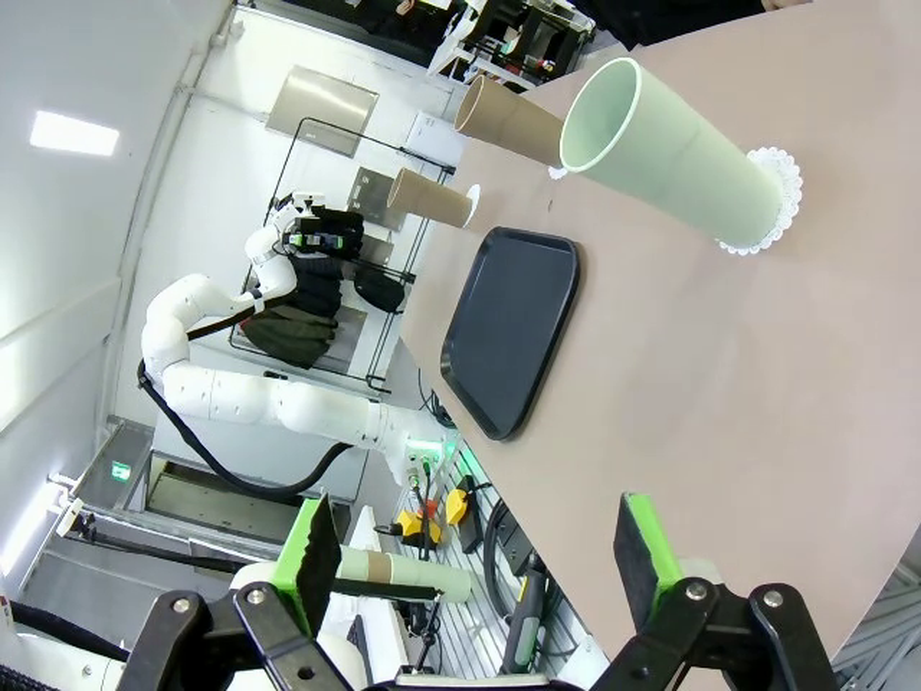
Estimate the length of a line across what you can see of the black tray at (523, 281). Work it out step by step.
Real size ≈ 26.3 cm
Edges: (472, 415), (541, 235)
Size in pixels = √((541 - 472)² + (415 - 235)²) = 193 px
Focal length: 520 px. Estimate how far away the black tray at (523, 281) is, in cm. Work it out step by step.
Distance = focal length · real size / size in pixels = 520 · 26.3 / 193 = 70.9 cm
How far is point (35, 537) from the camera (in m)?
2.613
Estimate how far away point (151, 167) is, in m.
3.420
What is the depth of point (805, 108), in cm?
31.7
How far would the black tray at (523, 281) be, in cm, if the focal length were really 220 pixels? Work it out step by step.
Distance = focal length · real size / size in pixels = 220 · 26.3 / 193 = 30.0 cm
